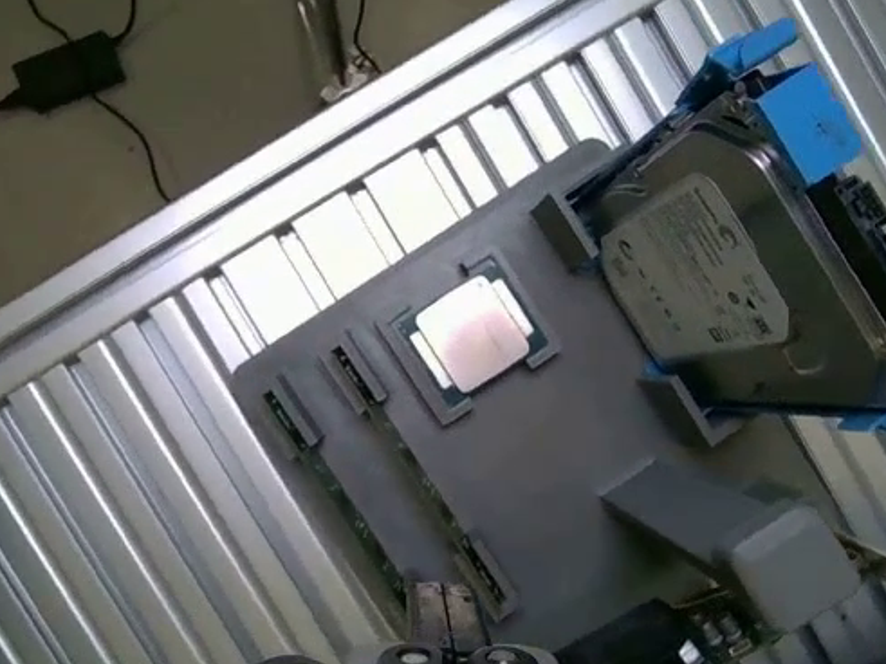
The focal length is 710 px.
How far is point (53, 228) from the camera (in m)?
1.168
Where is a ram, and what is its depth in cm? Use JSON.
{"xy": [356, 516], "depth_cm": 33.2}
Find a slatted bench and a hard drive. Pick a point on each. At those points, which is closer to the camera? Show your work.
Slatted bench: pixel (170, 450), depth ≈ 34.3 cm
Hard drive: pixel (746, 267), depth ≈ 21.6 cm
Compare the depths: 21.6 < 34.3
Closer: hard drive
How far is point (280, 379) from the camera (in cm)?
31.8
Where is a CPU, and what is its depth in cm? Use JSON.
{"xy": [475, 340], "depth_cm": 31.6}
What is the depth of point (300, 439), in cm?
31.4
